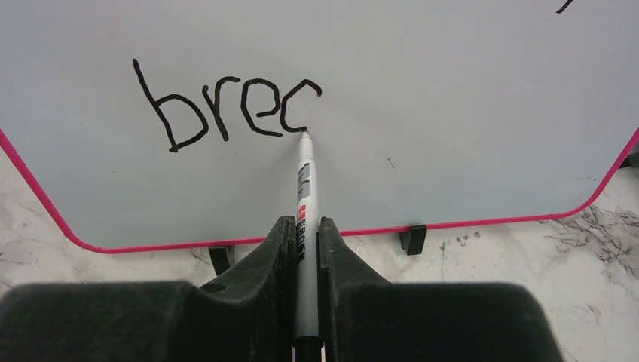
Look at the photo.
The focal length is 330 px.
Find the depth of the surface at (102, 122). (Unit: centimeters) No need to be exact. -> 19 cm.
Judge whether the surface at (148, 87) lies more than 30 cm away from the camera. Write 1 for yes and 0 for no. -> 0
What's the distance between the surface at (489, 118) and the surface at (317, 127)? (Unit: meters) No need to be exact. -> 0.11 m.
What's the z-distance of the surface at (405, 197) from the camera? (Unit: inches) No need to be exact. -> 10 in.
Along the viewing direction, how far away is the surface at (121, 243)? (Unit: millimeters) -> 247 mm.
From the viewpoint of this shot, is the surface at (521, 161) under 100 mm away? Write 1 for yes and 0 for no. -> 0
